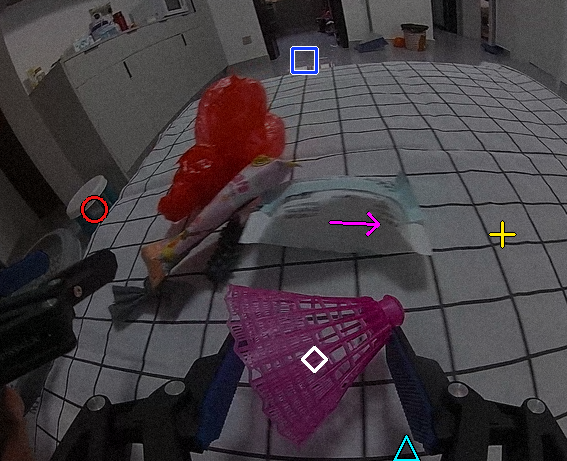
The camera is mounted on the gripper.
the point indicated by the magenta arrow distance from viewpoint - 6 in
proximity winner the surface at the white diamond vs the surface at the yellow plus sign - The surface at the white diamond
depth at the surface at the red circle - 51 in
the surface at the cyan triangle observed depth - 4 in
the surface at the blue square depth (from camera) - 92 in
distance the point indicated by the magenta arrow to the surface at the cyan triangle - 5 in
